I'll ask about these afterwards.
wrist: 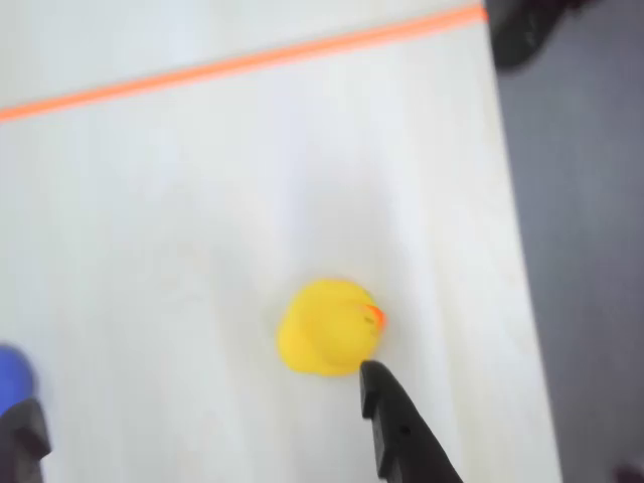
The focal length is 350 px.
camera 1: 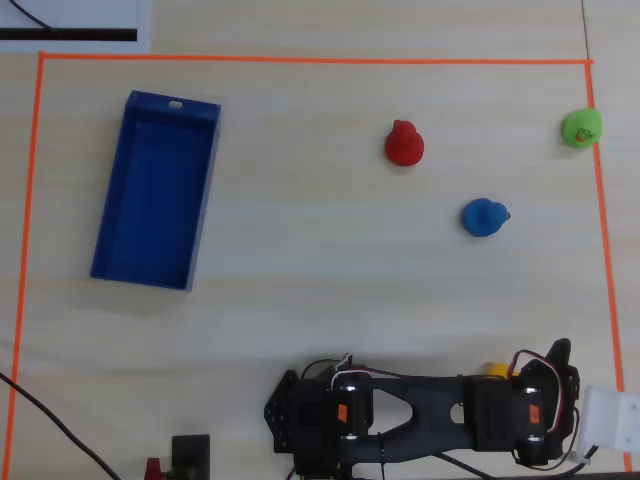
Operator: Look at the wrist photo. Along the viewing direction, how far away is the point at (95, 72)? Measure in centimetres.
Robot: 24
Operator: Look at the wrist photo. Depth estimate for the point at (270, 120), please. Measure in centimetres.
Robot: 23
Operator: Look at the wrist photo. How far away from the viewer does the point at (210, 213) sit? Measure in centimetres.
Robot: 23
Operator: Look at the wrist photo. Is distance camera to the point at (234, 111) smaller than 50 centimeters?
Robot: yep
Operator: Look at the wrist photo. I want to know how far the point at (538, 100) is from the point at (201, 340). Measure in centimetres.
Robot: 73
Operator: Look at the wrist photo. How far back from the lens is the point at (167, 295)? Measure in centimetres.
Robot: 23
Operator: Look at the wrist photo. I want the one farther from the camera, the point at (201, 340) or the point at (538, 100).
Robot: point at (538, 100)
